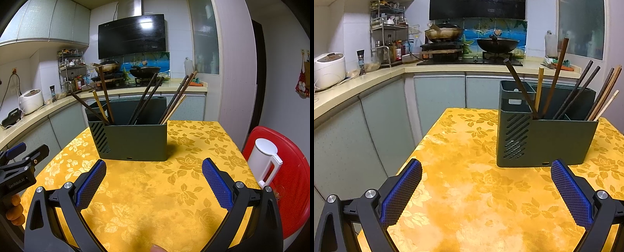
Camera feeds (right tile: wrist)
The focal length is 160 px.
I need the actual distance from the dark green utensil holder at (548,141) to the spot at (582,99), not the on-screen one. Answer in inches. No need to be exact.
5 inches
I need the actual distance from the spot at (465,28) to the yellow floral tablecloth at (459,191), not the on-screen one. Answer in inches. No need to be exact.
57 inches
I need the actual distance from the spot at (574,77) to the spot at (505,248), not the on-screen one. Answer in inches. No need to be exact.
41 inches
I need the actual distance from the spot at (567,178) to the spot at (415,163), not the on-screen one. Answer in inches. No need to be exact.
4 inches
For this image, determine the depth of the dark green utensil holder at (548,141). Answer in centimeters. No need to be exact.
28 centimeters
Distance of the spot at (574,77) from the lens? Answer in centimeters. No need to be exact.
83 centimeters
